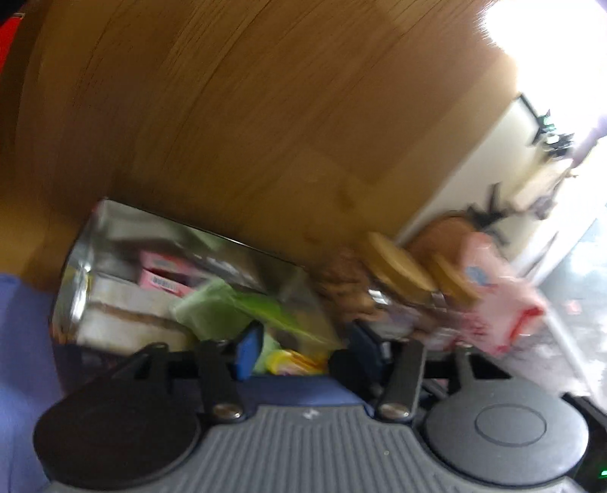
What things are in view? A metallic box holding small colorful packets, jars with tan lids, a pink and white bag, a wooden surface, blue fabric and a gripper.
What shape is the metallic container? Rectangular box
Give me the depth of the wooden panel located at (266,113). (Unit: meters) 0.182 m
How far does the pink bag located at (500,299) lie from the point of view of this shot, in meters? 0.347 m
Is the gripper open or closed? Open
